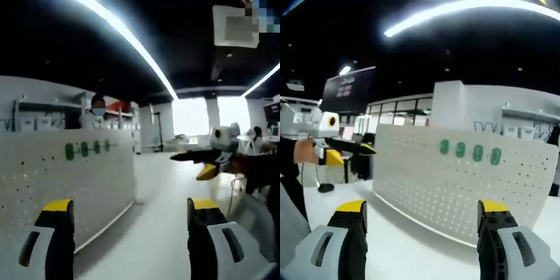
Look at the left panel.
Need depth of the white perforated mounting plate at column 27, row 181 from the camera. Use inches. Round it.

6 in

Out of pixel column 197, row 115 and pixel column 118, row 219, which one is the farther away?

Pixel column 197, row 115

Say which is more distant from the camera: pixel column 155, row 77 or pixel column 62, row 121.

Pixel column 155, row 77

